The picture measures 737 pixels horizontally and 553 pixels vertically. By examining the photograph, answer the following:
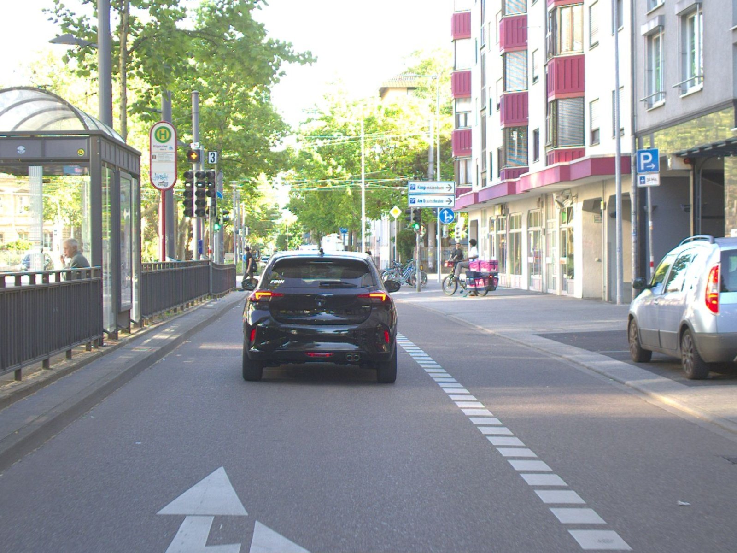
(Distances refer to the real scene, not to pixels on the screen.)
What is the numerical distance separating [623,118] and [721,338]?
2635 cm

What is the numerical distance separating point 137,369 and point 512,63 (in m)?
50.5

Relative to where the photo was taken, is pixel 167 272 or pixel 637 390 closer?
pixel 637 390

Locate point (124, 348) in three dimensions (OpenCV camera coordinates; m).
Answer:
(-2.96, 0.87, 19.16)

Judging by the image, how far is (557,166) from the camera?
4670cm

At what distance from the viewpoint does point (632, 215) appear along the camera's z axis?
3982 cm

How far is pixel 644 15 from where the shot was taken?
40.5m

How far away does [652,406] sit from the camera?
1507 cm

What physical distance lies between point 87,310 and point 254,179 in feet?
123

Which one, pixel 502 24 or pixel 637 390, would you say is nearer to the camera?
pixel 637 390

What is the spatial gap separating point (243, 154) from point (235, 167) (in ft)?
1.70

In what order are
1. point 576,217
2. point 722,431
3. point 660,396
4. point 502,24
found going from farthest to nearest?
1. point 502,24
2. point 576,217
3. point 660,396
4. point 722,431

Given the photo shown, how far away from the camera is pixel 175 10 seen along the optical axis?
27996 millimetres

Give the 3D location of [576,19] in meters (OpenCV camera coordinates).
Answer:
(6.22, -7.62, 47.14)

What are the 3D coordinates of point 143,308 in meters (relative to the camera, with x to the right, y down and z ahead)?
(-3.18, 0.45, 22.30)

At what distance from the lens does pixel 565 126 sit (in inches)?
2096

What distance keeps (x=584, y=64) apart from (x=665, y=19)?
9174 mm

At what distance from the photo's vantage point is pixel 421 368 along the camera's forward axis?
1903 cm

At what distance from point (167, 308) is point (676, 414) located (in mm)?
12531

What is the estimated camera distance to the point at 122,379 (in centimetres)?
1551

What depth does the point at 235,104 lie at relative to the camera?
175ft

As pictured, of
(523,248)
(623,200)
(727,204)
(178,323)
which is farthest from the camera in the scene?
(523,248)

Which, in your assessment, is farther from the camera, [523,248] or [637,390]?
[523,248]
